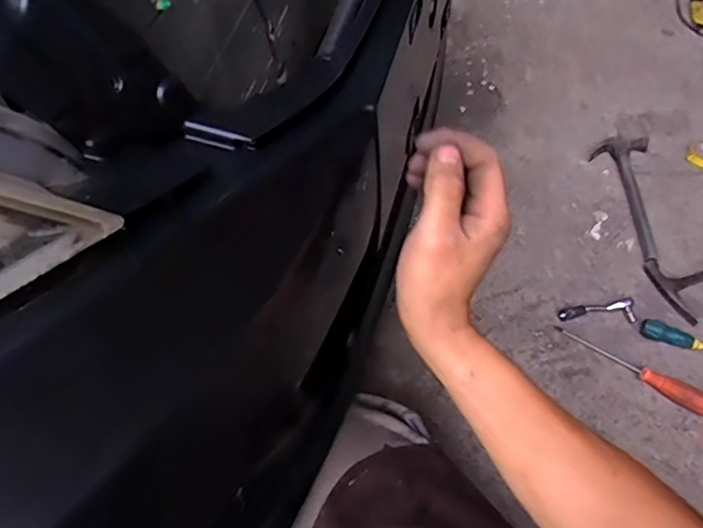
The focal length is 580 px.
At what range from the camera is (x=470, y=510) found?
53.7 cm

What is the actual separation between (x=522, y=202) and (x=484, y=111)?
0.280 meters

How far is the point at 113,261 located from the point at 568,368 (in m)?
0.730

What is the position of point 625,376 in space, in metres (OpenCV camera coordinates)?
(0.436, 0.179, 0.881)

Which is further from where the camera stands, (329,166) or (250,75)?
(250,75)

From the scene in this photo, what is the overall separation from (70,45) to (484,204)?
232mm

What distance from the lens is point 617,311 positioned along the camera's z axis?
0.940m

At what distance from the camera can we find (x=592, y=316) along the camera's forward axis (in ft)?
3.091

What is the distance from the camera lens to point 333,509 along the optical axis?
531mm

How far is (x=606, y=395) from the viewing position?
869mm

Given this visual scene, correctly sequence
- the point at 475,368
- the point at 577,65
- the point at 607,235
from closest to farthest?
the point at 475,368 → the point at 607,235 → the point at 577,65

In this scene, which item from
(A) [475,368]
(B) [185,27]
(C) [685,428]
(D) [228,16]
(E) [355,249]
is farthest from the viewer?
(C) [685,428]

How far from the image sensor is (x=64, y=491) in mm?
421

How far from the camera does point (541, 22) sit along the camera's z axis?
4.709 ft

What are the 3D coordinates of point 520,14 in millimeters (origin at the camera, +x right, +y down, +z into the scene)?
(443, -651, 1483)

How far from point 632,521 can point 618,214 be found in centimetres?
84.5

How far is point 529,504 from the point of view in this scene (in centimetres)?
37.7

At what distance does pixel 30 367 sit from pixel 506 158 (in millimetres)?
1003

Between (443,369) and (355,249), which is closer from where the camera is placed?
(443,369)

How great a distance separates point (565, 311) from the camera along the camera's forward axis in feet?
3.115

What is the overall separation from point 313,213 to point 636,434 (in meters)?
0.681

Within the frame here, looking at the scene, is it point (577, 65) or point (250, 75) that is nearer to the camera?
point (250, 75)

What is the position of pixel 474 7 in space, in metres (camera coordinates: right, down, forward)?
(0.328, -0.677, 1.513)
